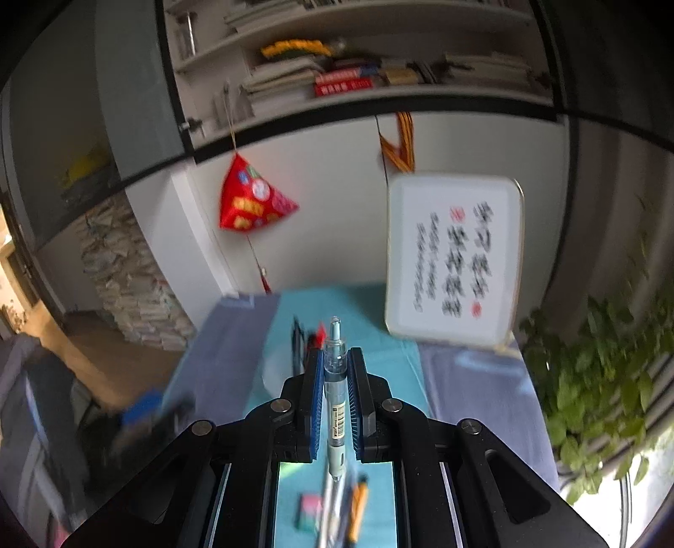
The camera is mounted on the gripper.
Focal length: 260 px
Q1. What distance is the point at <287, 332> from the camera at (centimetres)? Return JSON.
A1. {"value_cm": 44.3}

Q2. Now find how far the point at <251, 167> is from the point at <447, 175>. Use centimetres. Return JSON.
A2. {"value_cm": 44.8}

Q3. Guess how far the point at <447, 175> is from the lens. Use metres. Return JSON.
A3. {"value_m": 0.302}

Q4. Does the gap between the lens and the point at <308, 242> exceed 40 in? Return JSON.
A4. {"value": false}

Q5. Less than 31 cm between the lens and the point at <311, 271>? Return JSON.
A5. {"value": false}

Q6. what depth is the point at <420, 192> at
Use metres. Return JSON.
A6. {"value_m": 0.324}

